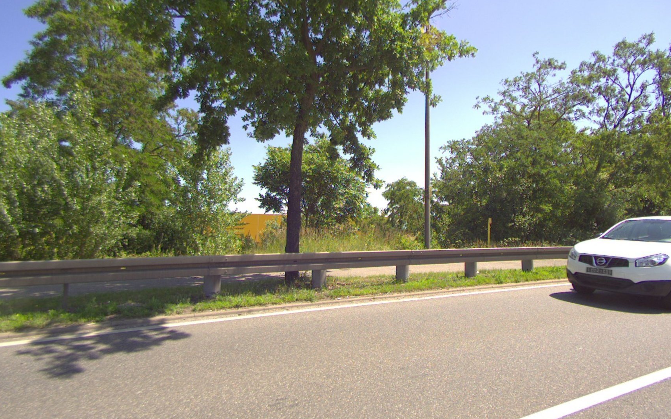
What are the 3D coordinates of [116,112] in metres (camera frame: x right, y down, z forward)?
(-9.16, -3.90, 16.05)

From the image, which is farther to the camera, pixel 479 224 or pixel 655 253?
pixel 479 224

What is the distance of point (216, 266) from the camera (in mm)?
6040

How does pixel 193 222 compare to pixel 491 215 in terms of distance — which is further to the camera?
pixel 491 215

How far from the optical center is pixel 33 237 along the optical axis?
1065cm

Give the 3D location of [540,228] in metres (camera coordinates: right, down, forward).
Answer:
(8.80, 0.80, 16.67)

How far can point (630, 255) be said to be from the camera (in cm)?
700

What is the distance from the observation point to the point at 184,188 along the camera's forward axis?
556 inches

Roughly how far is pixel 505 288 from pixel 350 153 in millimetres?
4569

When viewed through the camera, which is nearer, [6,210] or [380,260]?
[380,260]

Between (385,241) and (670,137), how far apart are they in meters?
12.3

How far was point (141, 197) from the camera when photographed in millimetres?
15246

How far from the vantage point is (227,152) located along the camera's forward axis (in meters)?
14.5

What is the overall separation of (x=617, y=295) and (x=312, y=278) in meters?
5.88

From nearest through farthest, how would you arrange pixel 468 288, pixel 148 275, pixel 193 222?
pixel 148 275
pixel 468 288
pixel 193 222

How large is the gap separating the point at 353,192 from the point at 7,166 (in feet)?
38.2

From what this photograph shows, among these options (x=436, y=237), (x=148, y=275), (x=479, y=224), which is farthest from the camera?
(x=479, y=224)

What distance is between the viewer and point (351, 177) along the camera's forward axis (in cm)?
1883

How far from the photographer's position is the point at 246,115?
299 inches

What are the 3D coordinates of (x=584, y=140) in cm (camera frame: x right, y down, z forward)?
(1206, -320, 1886)

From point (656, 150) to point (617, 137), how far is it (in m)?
1.39

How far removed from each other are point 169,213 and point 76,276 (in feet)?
34.8

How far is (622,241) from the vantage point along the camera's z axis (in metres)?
7.49
